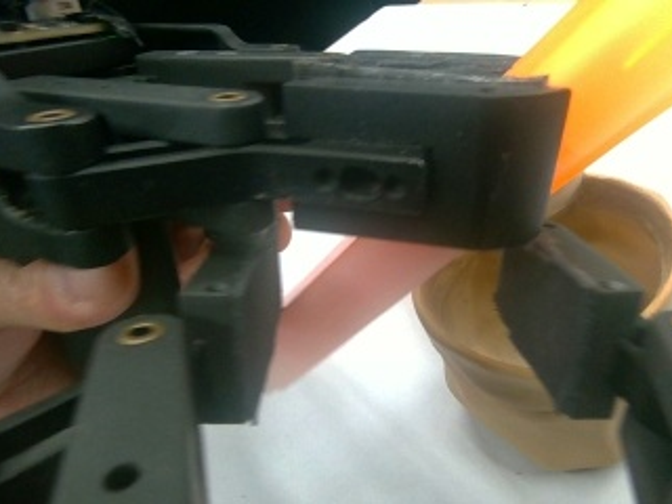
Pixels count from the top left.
How far is pixel (269, 425) from me, looking through this camera?
Answer: 22 cm
Give me the range from the camera to pixel (34, 53).
Answer: 8 cm
farther from camera: pixel (322, 370) than pixel (654, 326)? Answer yes or no.
Answer: yes
